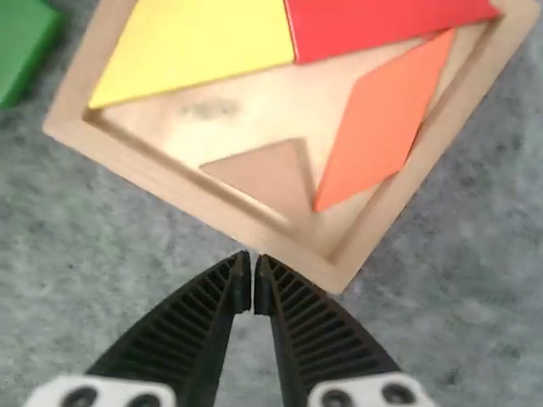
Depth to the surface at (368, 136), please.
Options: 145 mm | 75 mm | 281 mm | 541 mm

145 mm

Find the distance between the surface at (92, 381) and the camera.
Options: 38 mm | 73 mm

73 mm

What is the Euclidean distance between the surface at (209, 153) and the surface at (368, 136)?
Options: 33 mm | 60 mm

60 mm

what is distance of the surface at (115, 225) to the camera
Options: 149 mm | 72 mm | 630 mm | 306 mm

149 mm

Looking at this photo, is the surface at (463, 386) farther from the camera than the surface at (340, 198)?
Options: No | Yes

Yes

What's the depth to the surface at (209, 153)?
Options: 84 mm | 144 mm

144 mm

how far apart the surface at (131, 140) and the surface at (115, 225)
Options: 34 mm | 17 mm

34 mm

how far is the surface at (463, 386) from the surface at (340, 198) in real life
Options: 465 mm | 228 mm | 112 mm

112 mm

